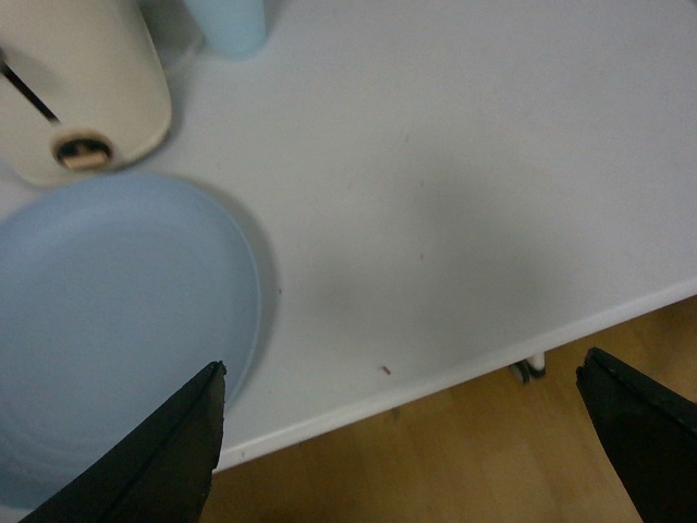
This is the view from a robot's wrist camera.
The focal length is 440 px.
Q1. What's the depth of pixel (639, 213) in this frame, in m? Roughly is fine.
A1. 0.32 meters.

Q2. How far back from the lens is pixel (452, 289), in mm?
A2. 303 millimeters.

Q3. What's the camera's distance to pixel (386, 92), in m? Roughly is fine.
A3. 0.38 meters.

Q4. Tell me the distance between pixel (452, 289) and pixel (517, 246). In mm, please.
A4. 60 millimeters.

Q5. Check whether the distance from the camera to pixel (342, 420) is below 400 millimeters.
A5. Yes.

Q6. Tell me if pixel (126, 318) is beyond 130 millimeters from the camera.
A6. Yes.

